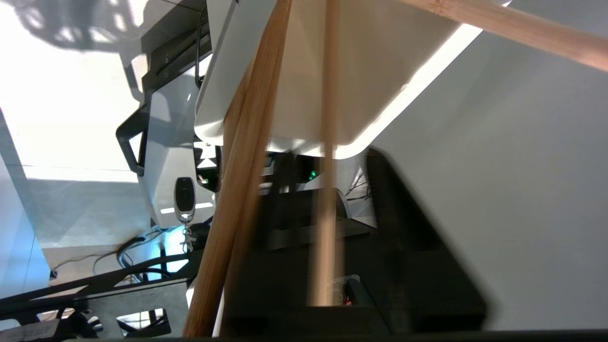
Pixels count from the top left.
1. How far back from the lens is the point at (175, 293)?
0.358 m
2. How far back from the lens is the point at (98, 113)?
0.792 m
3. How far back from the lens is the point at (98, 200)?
1.078 m
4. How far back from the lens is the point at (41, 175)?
0.924 m
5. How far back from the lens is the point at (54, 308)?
0.335 m
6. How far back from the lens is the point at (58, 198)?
1.025 m
